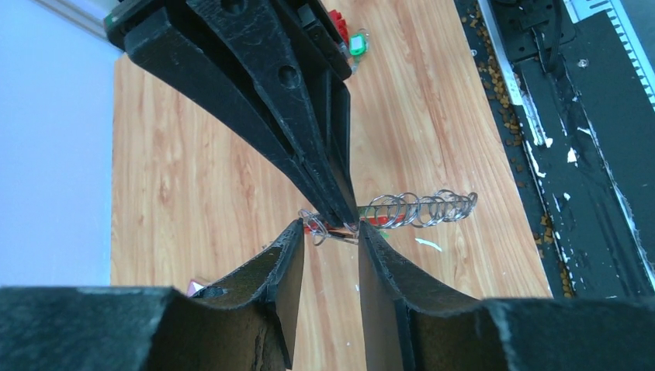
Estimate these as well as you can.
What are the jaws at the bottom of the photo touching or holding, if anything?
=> They seem to be at a thin strip with loops of wire around it, though it's hard to tell if they have gripped it.
the depth at the spot located at (357, 44)?
=> 48.6 centimetres
Tell me the distance from the viewpoint to the surface at (112, 283).
=> 63.3 centimetres
quick check: the surface at (240, 277) or the surface at (183, 264) closer to cam?
=> The surface at (240, 277)
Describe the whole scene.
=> A light wood-grain surface is seen at a tilt, with black jaws at the bottom and a large black tool or gripper reaching in from the top. They meet near a thin strip wrapped in loose metal loops, and a red and green item is partly visible behind the upper tool. A pale surface is on the left, and a dark area with scattered bits is on the right.
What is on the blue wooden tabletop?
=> The wooden tabletop is light brown, not blue; a wire-looped strip and small colourful bits are on it.
How much is the distance from the surface at (112, 283) to the spot located at (357, 44)?
=> 61.1 centimetres
